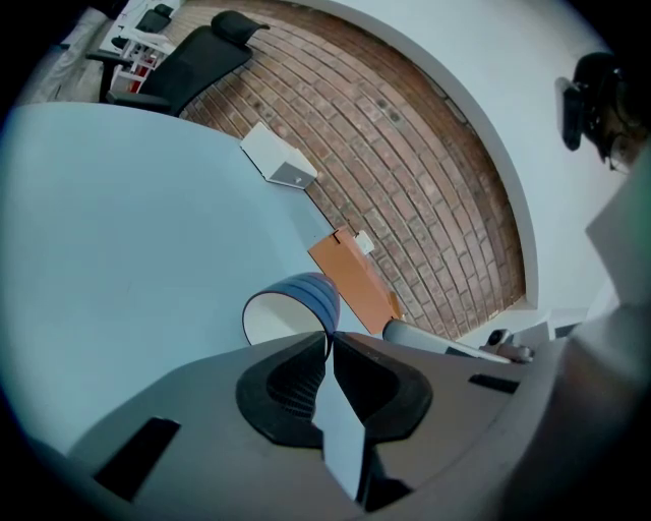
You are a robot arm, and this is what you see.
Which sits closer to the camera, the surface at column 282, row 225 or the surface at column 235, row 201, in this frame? surface at column 235, row 201
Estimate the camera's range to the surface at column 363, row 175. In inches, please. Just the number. 19.4
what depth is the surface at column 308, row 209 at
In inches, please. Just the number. 18.3
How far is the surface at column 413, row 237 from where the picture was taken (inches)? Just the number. 20.7
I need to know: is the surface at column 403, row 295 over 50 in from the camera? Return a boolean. false
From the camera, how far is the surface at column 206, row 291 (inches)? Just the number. 4.5
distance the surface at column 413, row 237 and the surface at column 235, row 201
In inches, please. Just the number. 22.0
